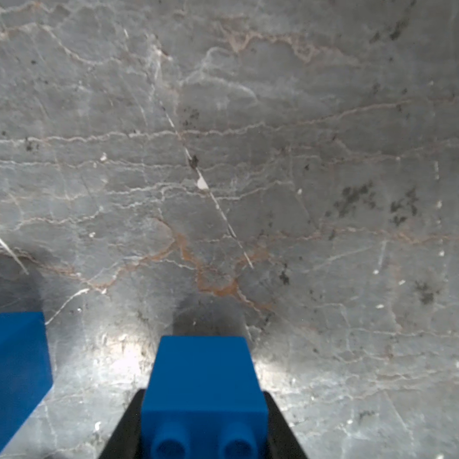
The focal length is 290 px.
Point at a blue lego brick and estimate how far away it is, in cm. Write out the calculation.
Position in the image: (205, 406)
Edge pixels: (141, 417), (267, 417)
Size in the image = 267 − 141 = 126 px
Physical size ≈ 3.1 cm
Distance from the camera = focal length × physical size ÷ size in the image = 290 × 3.1 ÷ 126 = 7.1 cm
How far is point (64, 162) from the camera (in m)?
0.105
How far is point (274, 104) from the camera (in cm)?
10.1
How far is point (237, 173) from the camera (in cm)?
10.5
